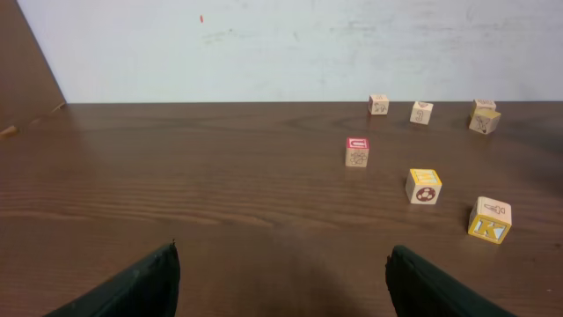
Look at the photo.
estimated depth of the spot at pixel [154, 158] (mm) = 447
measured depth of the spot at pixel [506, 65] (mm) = 532
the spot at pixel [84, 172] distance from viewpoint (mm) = 423
